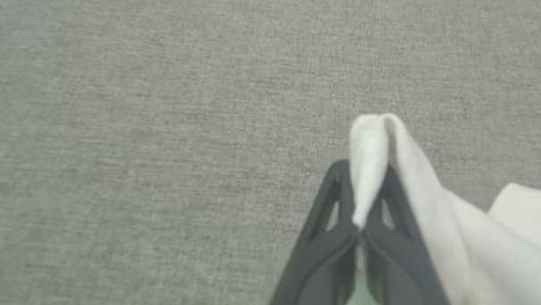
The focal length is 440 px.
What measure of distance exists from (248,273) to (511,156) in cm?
9.2

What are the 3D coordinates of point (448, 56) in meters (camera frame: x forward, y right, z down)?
(0.167, 0.072, -0.039)

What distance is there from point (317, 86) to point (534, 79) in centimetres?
8.7

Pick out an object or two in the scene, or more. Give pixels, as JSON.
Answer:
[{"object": "peak", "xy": [371, 141]}]

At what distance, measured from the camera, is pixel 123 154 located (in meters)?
0.152

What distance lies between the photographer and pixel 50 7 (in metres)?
0.208

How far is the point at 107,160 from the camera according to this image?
0.496 feet

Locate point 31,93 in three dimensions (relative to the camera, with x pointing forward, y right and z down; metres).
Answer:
(0.173, -0.082, -0.021)

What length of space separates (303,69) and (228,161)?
1.92 inches

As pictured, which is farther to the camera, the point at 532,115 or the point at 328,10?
the point at 328,10

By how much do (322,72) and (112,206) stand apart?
84mm

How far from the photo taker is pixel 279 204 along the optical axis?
135 mm

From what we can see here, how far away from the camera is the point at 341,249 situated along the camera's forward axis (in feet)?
0.247

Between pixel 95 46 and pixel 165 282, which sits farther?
pixel 95 46

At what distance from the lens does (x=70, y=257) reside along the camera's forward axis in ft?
0.437

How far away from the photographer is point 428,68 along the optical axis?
0.163m

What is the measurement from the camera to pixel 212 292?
0.401 feet

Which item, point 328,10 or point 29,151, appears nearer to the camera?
point 29,151
